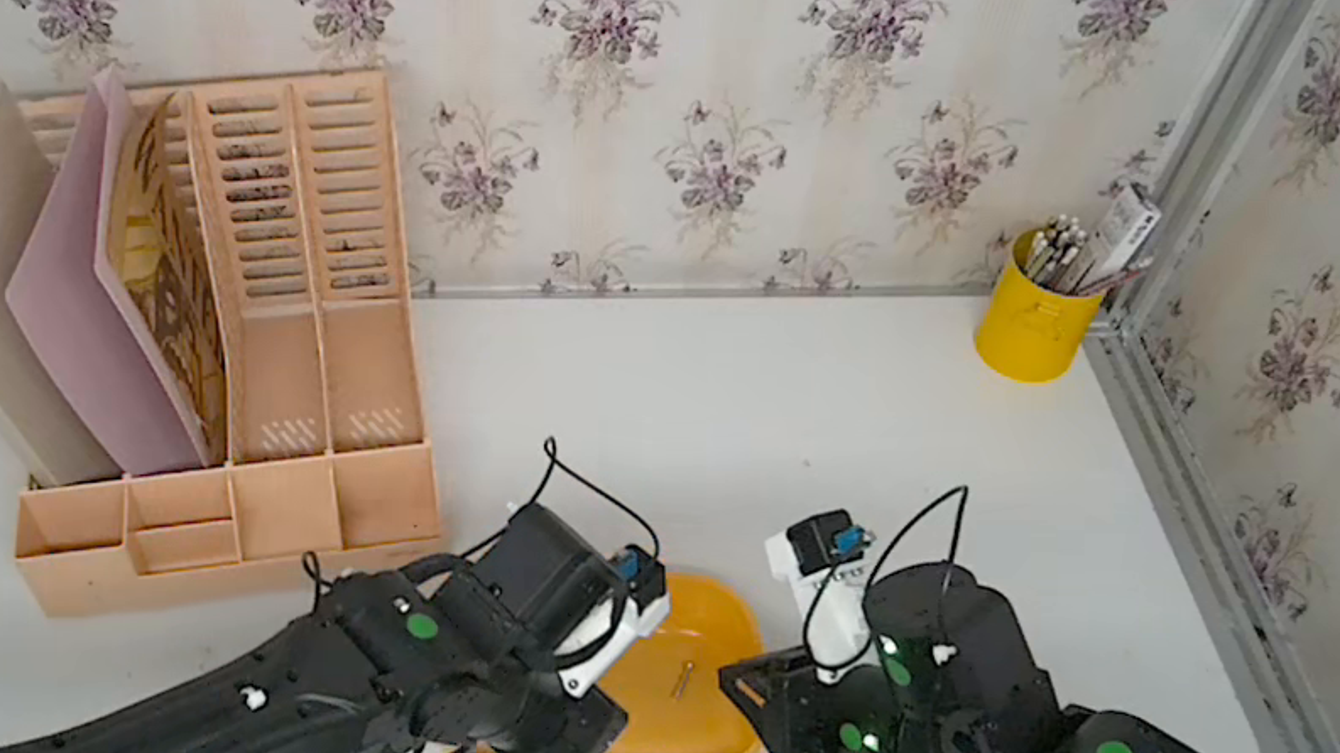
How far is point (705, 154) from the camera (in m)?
1.164
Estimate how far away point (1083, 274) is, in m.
1.101
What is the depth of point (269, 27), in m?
1.063
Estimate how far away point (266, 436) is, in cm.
112.1
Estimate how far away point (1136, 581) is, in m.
1.054
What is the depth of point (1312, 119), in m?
1.017
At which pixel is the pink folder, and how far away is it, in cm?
(137, 422), 97.4 cm
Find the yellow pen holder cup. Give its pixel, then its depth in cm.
(1031, 328), 111.5 cm
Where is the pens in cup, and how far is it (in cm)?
(1094, 262), 109.5 cm
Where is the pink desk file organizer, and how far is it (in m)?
(257, 265), 1.164 m
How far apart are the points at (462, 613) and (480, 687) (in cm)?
5.2
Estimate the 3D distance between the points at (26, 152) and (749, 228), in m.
0.669
